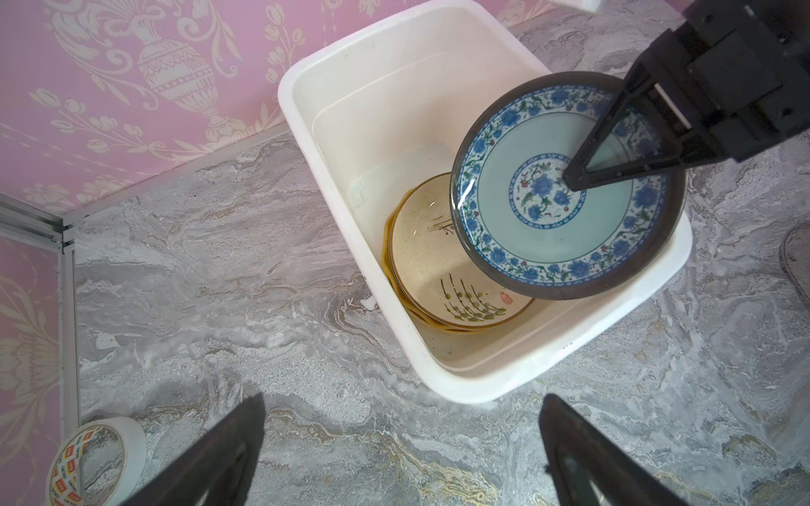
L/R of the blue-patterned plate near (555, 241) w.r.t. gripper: right
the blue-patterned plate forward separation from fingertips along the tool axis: 137 millimetres
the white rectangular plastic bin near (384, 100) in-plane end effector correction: left by 17 millimetres, up by 82 millimetres
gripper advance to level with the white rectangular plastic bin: 339 millimetres
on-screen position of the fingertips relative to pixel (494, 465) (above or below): above
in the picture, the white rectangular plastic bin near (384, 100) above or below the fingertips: above
